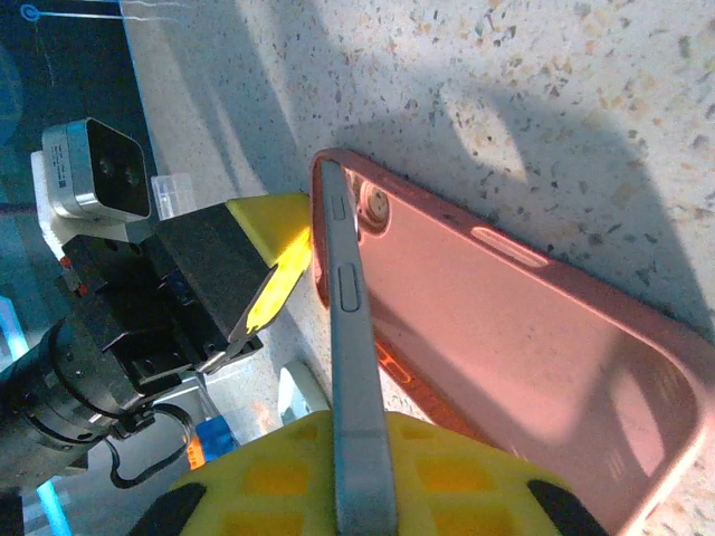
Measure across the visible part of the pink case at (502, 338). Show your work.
Actual size ~ 15.2 cm
Edges: (311, 217), (693, 459)
Size in pixels = sqrt((693 - 311)**2 + (459 - 217)**2) = 452 px
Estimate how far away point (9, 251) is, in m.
0.55
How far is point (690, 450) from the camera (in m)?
0.09
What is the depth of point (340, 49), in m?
0.16
